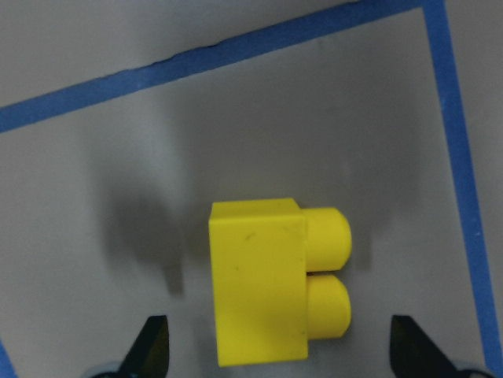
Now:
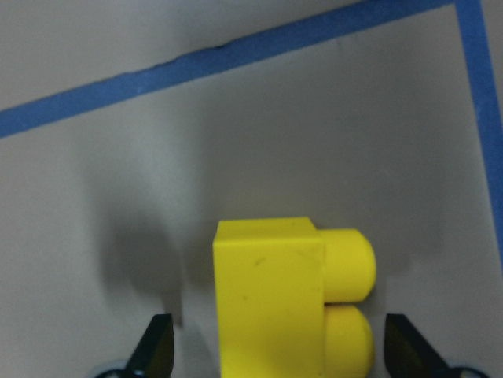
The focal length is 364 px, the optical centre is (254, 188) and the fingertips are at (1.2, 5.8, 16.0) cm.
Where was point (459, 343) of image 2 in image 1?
[428, 308]
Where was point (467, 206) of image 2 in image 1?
[433, 186]
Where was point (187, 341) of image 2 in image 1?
[186, 309]
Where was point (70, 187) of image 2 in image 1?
[73, 173]
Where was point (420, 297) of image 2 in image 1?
[390, 265]
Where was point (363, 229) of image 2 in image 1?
[341, 207]
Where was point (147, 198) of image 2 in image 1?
[147, 182]
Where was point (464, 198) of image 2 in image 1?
[430, 179]
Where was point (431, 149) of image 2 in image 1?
[401, 136]
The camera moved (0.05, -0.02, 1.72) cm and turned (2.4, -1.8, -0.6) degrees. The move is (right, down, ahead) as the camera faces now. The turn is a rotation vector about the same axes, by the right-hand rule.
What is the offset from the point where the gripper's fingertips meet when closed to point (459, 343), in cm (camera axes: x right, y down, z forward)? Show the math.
In image 1: (428, 308)
Lens distortion: small, but the parallax is too slight for a reliable depth
Depth by eye ≈ 16.1 cm
Right of the camera = (x - centre x) * depth / focal length = (459 - 254) * 16.1 / 364 = 9.1 cm
Down from the camera = (y - centre y) * depth / focal length = (343 - 188) * 16.1 / 364 = 6.9 cm
Offset = (right, down, depth) - fingertips = (9.1, 6.9, 16.1) - (1.2, 5.8, 16.0) = (7.9, 1.1, 0.1) cm
Would closing now pinch that exact spot? no
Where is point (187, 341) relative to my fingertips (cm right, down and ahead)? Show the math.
In image 1: (186, 309)
Lens distortion: small
Without the rotation = (186, 309) rotated by (-2.4, 1.8, 0.6) degrees = (195, 325)
Disparity in y = 325 - 341 = -16 px
Pixels from centre = 325 - 188 = 137 px
Depth = (focal length * move down - pixels from centre * move ahead) / disparity = (364 * (-0.02) - 137 * 1.72) / (-16) = (-7.28 - 235.64) / (-16) = -242.92 / (-16) = 15.2 cm
Right of the camera = (x - centre x) * depth / focal length = (187 - 254) * 15.2 / 364 = -2.8 cm
Down from the camera = (y - centre y) * depth / focal length = (341 - 188) * 15.2 / 364 = 6.4 cm
Offset = (right, down, depth) - fingertips = (-2.8, 6.4, 15.2) - (1.2, 5.8, 16.0) = (-4.0, 0.6, -0.8) cm
Would closing now pinch that exact spot? maybe
